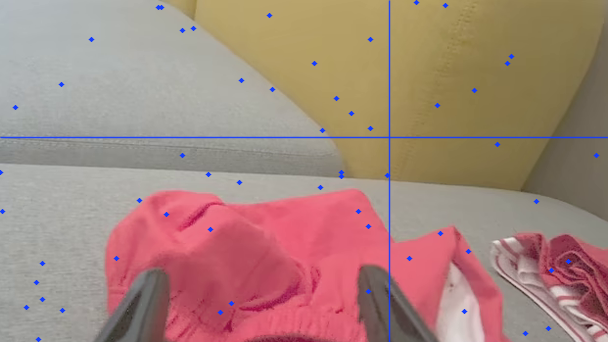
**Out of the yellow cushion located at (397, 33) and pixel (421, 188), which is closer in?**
Pixel (421, 188).

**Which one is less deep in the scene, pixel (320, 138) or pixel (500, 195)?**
Pixel (500, 195).

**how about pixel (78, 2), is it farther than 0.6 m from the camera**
Yes.

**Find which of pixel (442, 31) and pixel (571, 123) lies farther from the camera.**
Pixel (571, 123).

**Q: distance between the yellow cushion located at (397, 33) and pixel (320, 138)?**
0.184 m.

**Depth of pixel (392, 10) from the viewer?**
0.756 m.

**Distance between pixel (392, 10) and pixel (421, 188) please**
0.312 m.

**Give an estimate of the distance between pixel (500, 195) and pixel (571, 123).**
0.276 m.

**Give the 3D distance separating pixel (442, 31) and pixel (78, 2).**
0.820 m.

